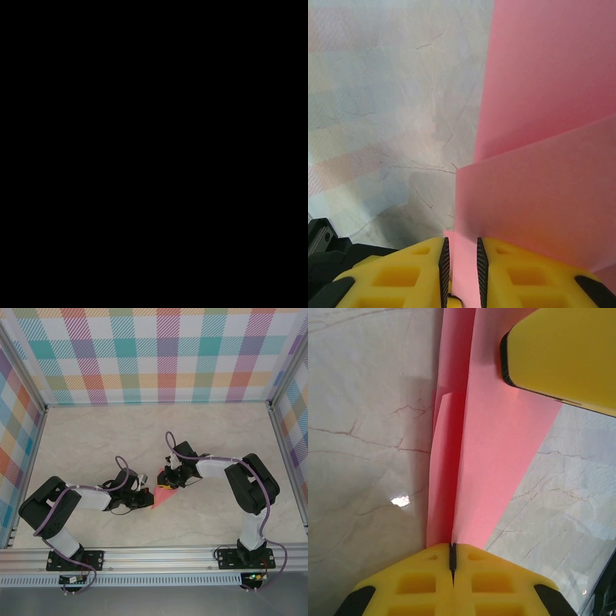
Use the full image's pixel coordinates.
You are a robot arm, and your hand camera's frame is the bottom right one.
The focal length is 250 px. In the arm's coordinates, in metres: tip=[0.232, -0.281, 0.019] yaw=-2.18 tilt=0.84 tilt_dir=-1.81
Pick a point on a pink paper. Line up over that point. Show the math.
Pink paper: at (487, 456)
Spot straight below the gripper: (445, 554)
Offset right in the picture: about 0.021 m
Offset up in the picture: about 0.036 m
Picture right, in the arm's axes = (cos(yaw), sin(yaw)) = (cos(-2.18), sin(-2.18)) = (-0.572, -0.820)
Picture up, in the arm's axes = (-sin(yaw), cos(yaw)) = (0.820, -0.572)
Move = offset right * picture right + offset up * picture up = 0.021 * (-0.572, -0.820) + 0.036 * (0.820, -0.572) = (0.018, -0.038) m
Target = tip + move = (0.232, -0.281) + (0.018, -0.038) = (0.250, -0.319) m
Distance to move = sqrt(0.018^2 + (-0.038)^2) = 0.042 m
Lined up already (within 0.02 m)? 0.042 >= 0.02, so no
